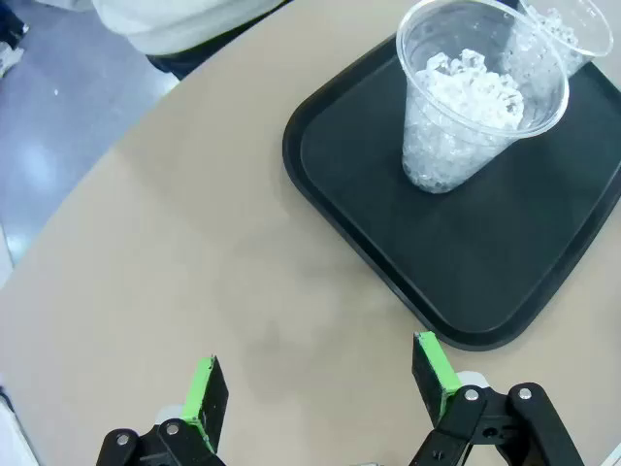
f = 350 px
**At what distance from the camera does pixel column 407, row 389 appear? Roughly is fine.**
About 258 mm.

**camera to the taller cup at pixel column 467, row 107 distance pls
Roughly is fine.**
Close to 174 mm.

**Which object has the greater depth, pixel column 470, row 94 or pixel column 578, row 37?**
Pixel column 578, row 37.

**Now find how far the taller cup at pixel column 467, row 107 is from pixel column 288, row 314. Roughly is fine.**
Close to 202 mm.

